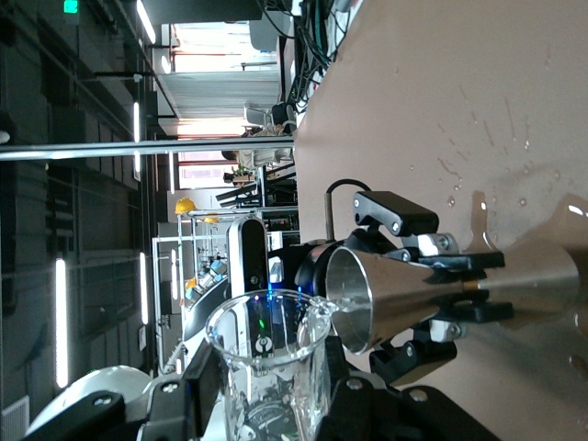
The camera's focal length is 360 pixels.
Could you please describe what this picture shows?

In this sideways view of a workspace, black robotic grippers hold a clear vessel and a shiny metal cup close together beside a pale, wet surface, with cables, metal framing and ceiling lights in the background.

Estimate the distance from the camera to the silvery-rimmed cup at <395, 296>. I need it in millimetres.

152

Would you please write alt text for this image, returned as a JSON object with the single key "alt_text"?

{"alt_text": "Sideways view of robotic grippers holding a clear vessel and a metal cup near a tabletop with water droplets"}

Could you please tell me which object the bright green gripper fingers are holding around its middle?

The gripper fingers are actually black rather than bright green, and the ones closed around an object's middle are holding the metal cup.

